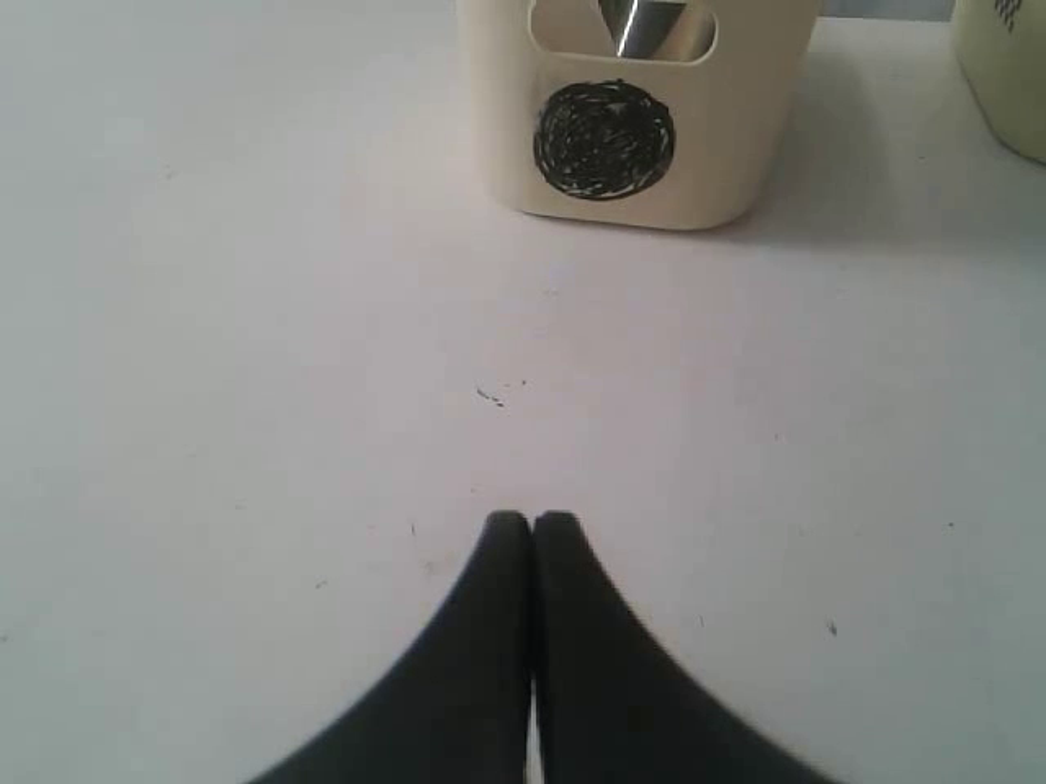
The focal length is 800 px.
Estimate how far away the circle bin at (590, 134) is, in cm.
38.1
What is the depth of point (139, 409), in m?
0.325
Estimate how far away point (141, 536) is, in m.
0.279
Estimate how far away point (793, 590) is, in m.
0.267
